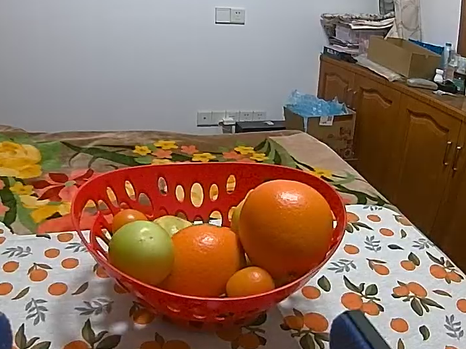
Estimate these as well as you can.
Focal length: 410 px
In real life, the bigger of the large orange @ x=288, y=221 and the green fruit @ x=141, y=248 is the large orange.
compared to the red basket @ x=170, y=188, the large orange @ x=288, y=221 is more to the right in this shot.
depth from camera, the large orange @ x=288, y=221 vs the wooden sideboard @ x=445, y=158: closer
To place the green fruit @ x=141, y=248 at the wooden sideboard @ x=445, y=158, the robot would have to move it horizontally to the right in the image.
the wooden sideboard @ x=445, y=158 is the destination; in depth from the camera, the red basket @ x=170, y=188 goes farther
For the red basket @ x=170, y=188 versus the green fruit @ x=141, y=248 in the camera frame, the vertical direction is up.
